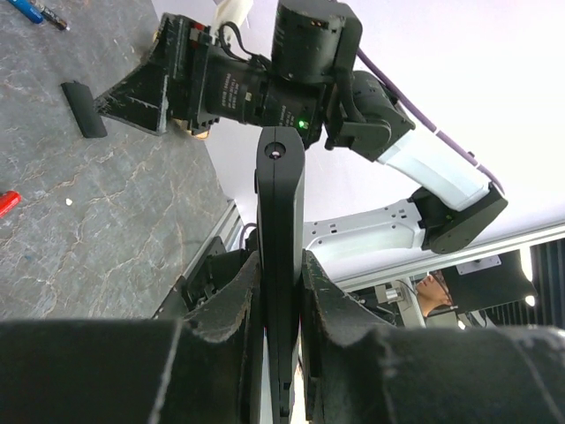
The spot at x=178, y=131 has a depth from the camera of 0.617 m.
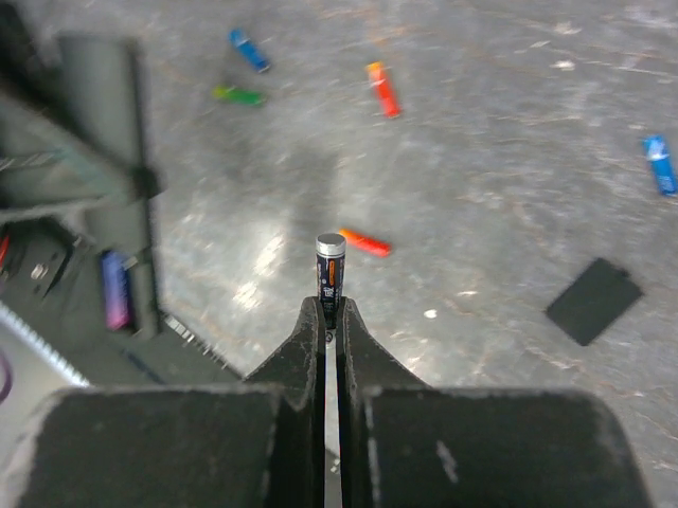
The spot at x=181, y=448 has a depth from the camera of 0.031 m.
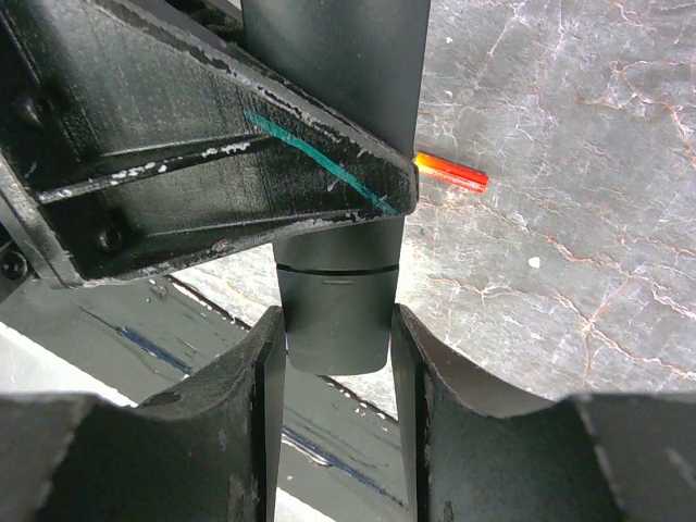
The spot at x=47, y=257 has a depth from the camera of 0.091 m.
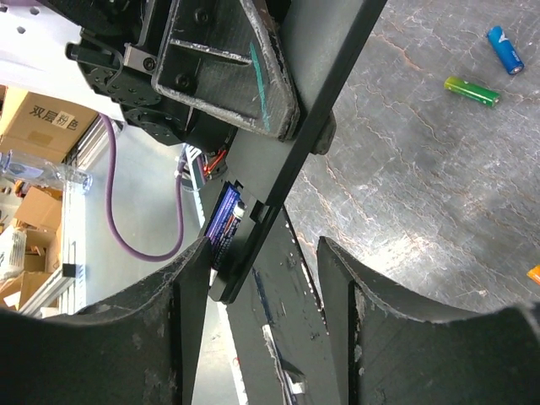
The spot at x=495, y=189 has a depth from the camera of 0.239 m.
